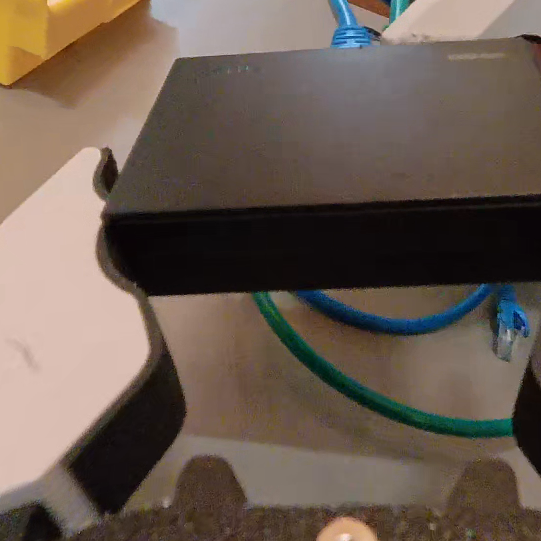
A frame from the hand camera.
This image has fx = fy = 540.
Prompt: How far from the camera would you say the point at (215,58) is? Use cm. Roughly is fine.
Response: 12 cm.

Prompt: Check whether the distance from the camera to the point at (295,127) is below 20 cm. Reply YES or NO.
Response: YES.

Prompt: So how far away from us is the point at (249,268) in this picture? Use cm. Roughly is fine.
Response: 10 cm.

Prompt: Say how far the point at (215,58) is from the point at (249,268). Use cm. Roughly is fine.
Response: 5 cm.

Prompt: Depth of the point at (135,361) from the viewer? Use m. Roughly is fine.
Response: 0.08 m.

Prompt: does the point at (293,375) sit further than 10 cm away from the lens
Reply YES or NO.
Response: YES.

